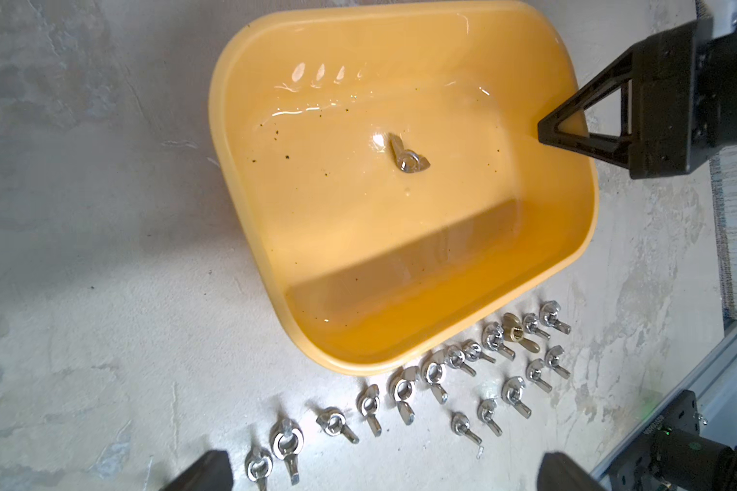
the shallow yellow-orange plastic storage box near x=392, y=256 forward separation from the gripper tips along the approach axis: 0.161 meters
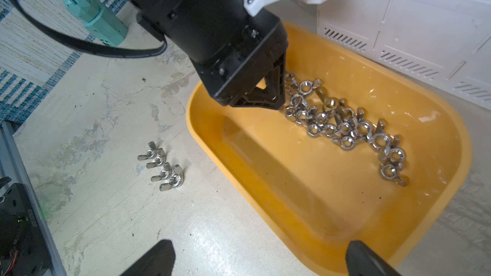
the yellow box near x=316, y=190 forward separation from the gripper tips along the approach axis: 0.110 meters
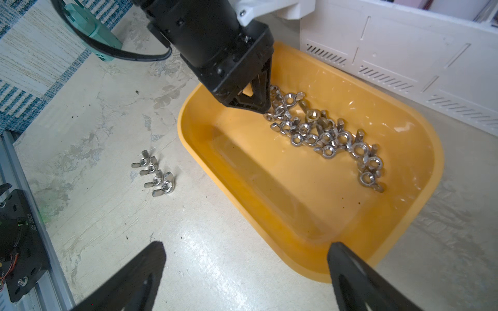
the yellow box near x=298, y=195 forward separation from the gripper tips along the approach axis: 0.112 meters
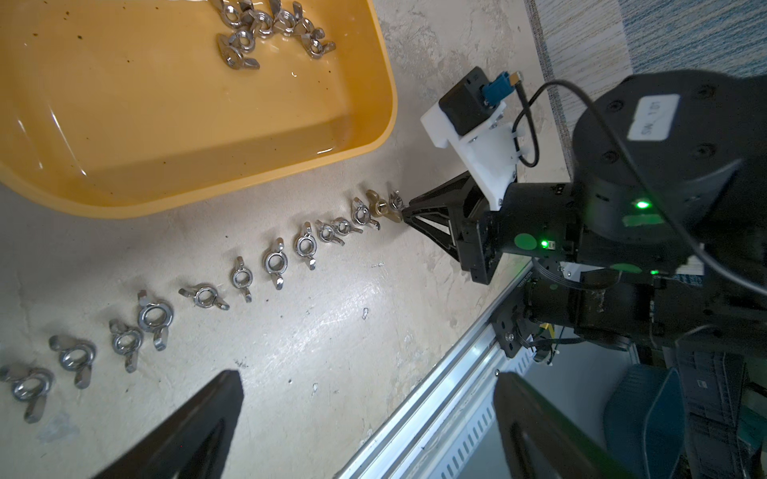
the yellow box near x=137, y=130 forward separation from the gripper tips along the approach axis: 0.139 meters
